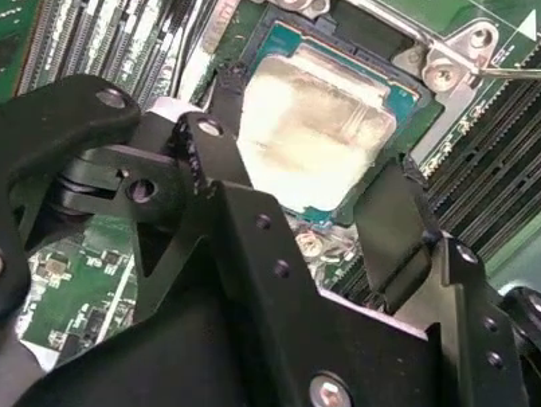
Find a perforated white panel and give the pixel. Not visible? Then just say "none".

none

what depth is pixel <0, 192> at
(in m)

0.070 meters

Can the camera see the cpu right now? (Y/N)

Y

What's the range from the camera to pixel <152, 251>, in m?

0.106 meters

